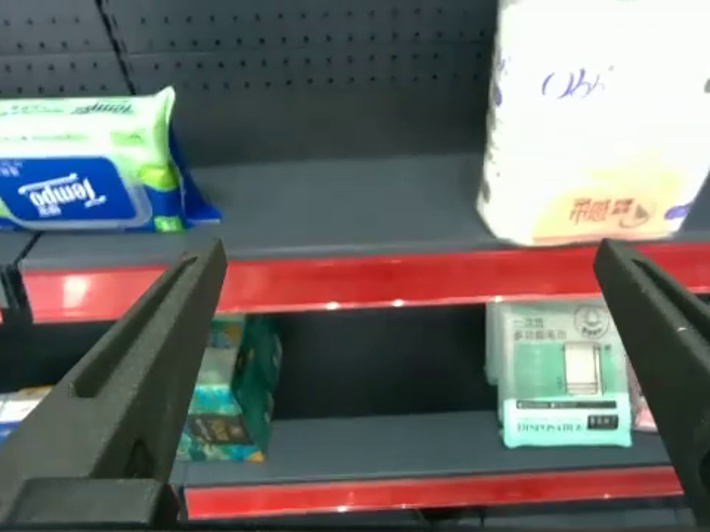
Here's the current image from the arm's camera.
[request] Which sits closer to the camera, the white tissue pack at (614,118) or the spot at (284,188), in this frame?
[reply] The white tissue pack at (614,118).
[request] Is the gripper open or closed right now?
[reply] The gripper is open, with its two fingers spread wide apart.
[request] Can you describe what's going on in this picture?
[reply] A gripper with two black fingers is facing dark grey store-style shelves with red front edges. The upper shelf holds a green and blue Tempo pack on the left and a large white pack on the right, while the lower shelf has a teal patterned box and a pale green package labelled as disposable. Much of the shelf space between the items is empty.
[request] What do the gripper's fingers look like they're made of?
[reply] Dark, matte plastic
